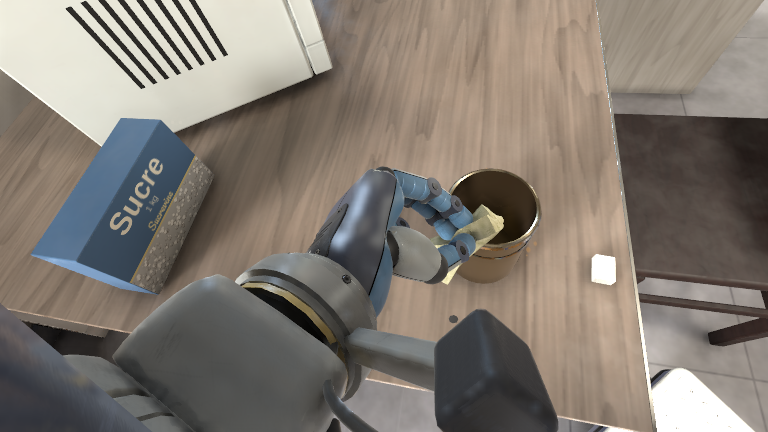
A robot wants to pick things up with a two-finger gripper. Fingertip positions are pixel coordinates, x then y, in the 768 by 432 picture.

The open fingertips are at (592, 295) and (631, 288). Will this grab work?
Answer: No

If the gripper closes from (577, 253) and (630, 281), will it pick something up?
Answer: Yes

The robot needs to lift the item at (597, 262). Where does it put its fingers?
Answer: [[579, 267], [624, 275]]

